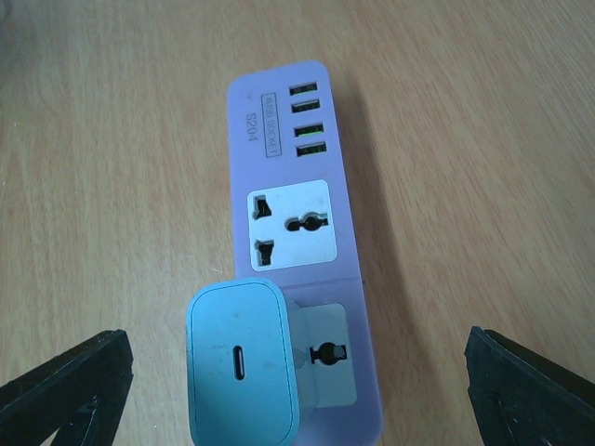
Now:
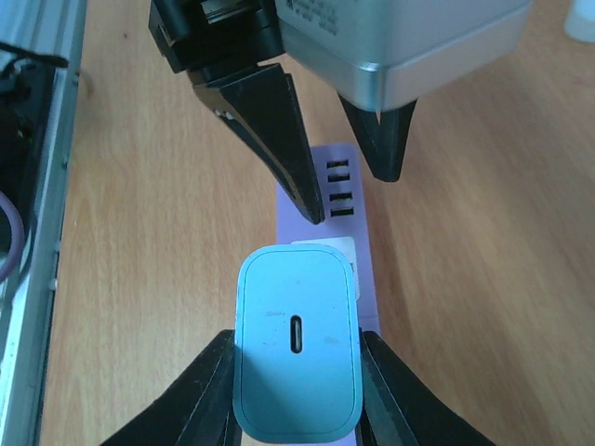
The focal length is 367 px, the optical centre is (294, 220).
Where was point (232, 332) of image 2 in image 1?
on the gripper
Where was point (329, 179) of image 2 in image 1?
[293, 109]
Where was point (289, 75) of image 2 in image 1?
moved
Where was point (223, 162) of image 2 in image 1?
[171, 97]
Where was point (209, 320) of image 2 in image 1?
[160, 286]
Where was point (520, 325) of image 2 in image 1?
[531, 274]
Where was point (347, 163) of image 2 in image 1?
[315, 86]
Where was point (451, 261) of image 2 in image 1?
[447, 200]
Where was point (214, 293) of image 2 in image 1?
[165, 254]
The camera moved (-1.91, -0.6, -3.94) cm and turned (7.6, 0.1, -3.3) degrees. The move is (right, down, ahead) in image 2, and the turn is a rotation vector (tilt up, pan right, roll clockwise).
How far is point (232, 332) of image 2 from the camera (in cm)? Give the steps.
Match in image 1: it moves with the camera, so can't triangulate
Estimated depth ≈ 8.8 cm
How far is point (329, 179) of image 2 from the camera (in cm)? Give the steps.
Match in image 1: (293, 109)
Lens distortion: small
Without the rotation = (293, 109) rotated by (-7.6, -0.1, 3.3) degrees = (297, 160)
Disparity in x = 297 - 329 = -32 px
Pixels from centre = 297 - 294 = 3 px
Depth = (focal length × move right - pixels from centre × move ahead) / disparity = (367 × (-1.91) - 3 × (-3.94)) / (-32) = (-700.97 - (-11.82)) / (-32) = -689.15 / (-32) = 21.5 cm
